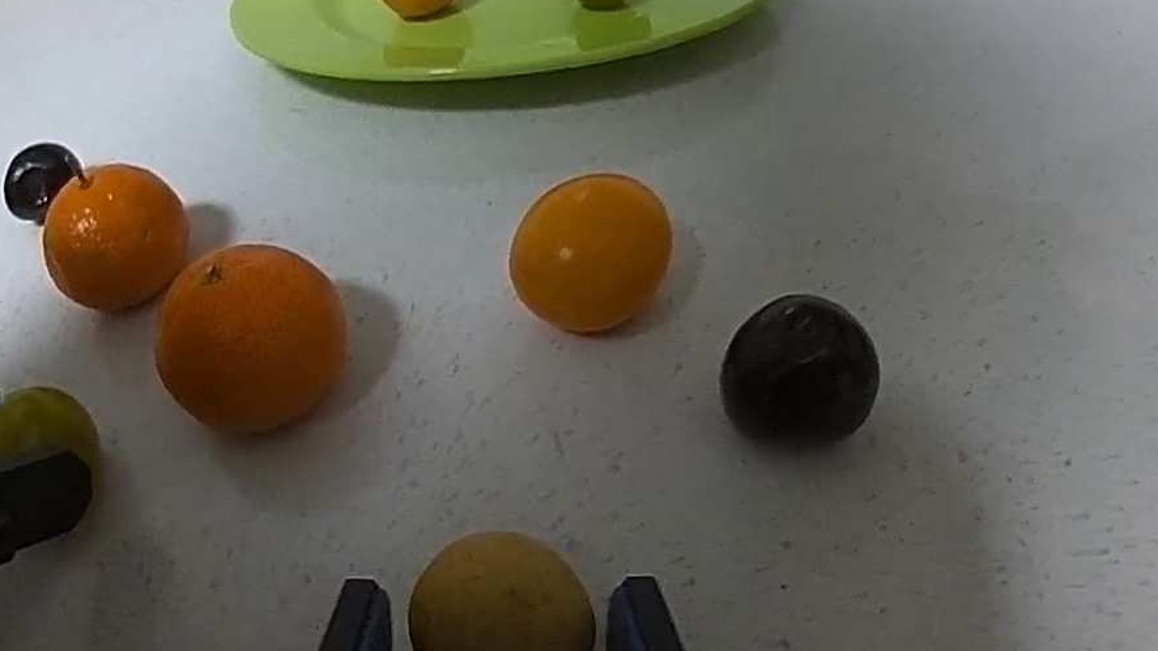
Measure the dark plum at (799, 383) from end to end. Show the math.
Physical span ≈ 2.7 cm
Edges: (799, 294), (799, 441)
Span in pixels = 441 − 294 = 147 px
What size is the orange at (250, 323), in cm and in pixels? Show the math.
Physical span ≈ 3.8 cm
Edges: (250, 245), (250, 433)
Span in pixels = 433 − 245 = 188 px
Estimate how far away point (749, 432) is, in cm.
14.7
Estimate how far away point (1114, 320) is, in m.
0.16
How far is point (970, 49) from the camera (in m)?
0.24
